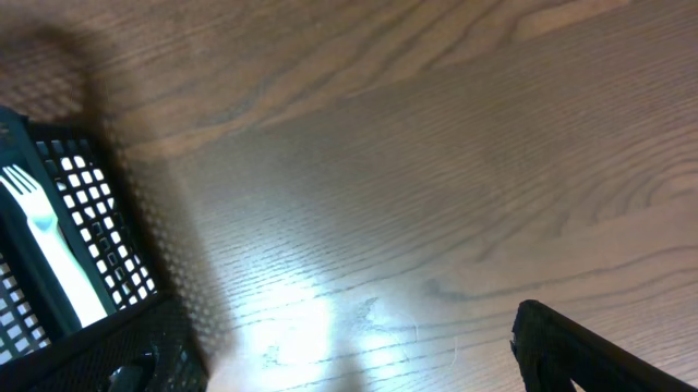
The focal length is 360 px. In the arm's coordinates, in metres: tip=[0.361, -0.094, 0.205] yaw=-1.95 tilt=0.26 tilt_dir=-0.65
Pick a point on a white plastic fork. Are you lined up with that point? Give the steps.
White plastic fork: pixel (25, 190)
Going straight down, the gripper lands at: (329, 191)
Error right in the image ≈ -0.241 m
Error up in the image ≈ 0.005 m
Image right, in the arm's axes = (cos(yaw), sin(yaw)) = (cos(-1.95), sin(-1.95)) = (-0.370, -0.929)
Image up, in the arm's axes = (-sin(yaw), cos(yaw)) = (0.929, -0.370)
Move = error right × image right + error up × image up = -0.241 × (-0.370, -0.929) + 0.005 × (0.929, -0.370) = (0.094, 0.222) m
New position = tip + move = (0.361, -0.094) + (0.094, 0.222) = (0.455, 0.128) m
Distance to move = √(0.094² + 0.222²) = 0.241 m
Lined up (within 0.02 m)? 0.241 ≥ 0.02, so no
